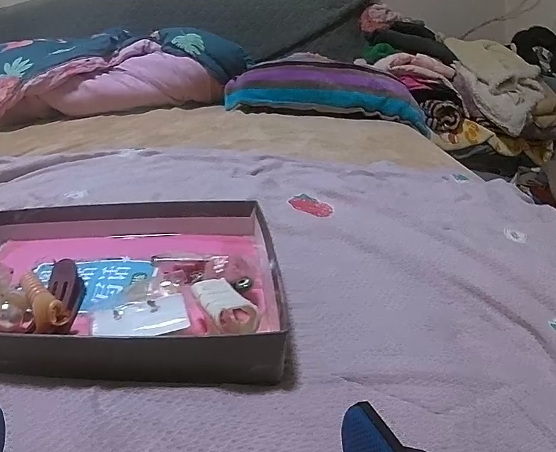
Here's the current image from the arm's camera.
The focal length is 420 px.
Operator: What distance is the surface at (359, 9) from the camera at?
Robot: 1.938 m.
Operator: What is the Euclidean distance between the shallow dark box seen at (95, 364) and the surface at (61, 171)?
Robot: 0.491 m.
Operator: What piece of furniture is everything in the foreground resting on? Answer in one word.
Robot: Bed
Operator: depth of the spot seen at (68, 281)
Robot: 0.308 m.
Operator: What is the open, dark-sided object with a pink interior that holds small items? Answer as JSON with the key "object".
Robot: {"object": "box"}
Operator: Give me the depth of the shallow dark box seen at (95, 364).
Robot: 0.229 m.
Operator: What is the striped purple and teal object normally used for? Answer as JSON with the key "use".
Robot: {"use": "resting the head on"}
